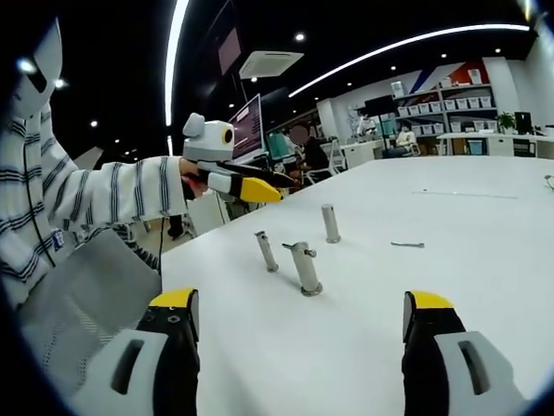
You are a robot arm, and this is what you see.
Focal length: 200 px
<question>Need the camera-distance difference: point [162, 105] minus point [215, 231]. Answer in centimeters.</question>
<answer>258.4 centimeters</answer>
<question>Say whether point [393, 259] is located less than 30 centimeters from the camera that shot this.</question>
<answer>Yes</answer>
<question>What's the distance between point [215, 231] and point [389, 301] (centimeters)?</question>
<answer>51.5 centimeters</answer>
